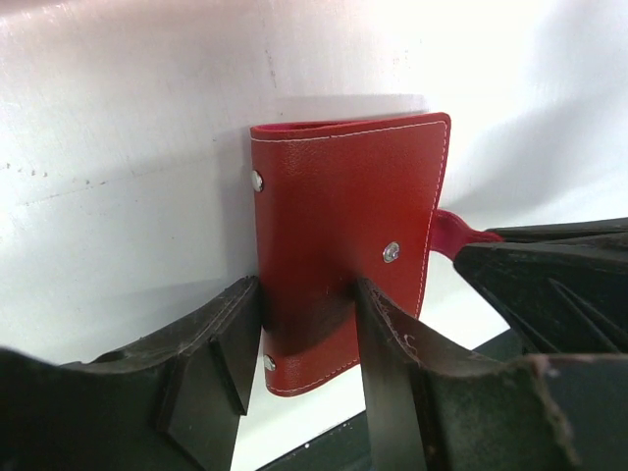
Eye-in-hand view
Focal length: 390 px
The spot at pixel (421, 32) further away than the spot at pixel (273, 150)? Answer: yes
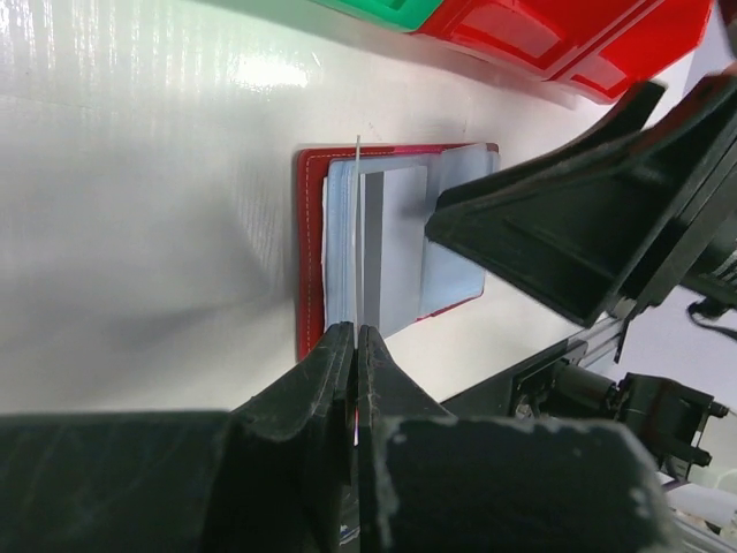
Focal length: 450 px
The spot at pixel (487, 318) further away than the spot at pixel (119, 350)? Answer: yes
